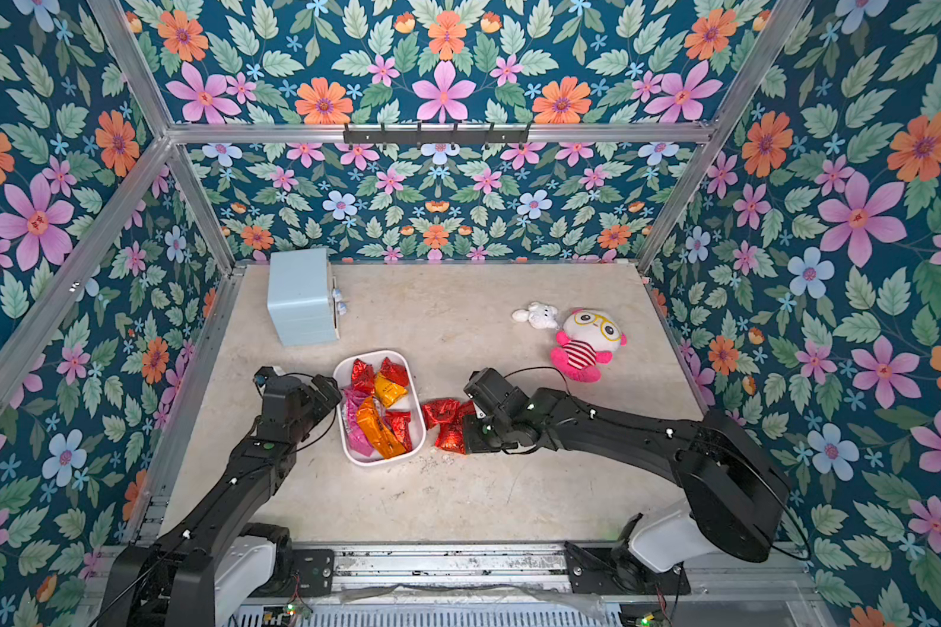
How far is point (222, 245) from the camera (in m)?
1.20
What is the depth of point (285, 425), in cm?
67.2
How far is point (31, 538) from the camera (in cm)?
64.7
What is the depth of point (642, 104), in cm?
91.6
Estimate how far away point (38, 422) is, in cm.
66.5
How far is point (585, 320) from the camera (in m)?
1.01
